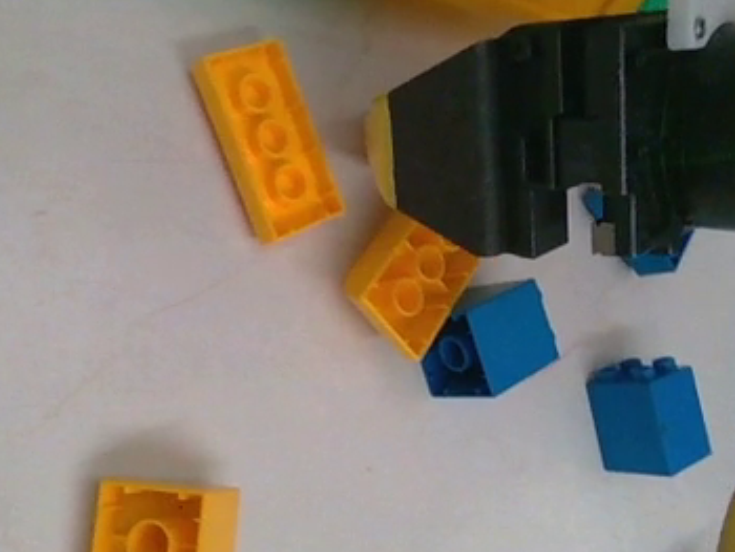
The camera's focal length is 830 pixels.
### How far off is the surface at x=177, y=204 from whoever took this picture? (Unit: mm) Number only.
256

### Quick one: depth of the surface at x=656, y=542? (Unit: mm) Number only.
385

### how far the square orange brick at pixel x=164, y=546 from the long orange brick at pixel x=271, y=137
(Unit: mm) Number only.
132

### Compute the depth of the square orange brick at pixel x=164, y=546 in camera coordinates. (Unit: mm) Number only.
225

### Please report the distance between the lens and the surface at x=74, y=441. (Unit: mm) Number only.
228

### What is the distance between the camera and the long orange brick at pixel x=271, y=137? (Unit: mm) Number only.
274

